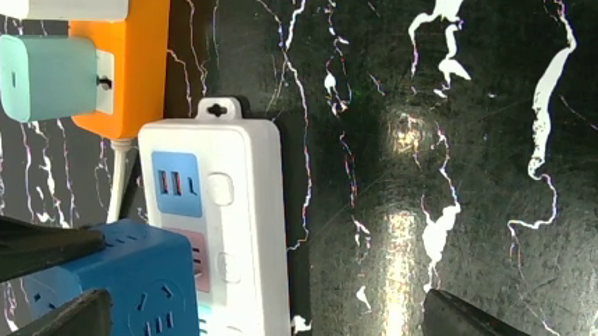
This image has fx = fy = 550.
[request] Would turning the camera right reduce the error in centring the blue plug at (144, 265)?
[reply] No
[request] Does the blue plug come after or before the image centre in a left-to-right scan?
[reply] Before
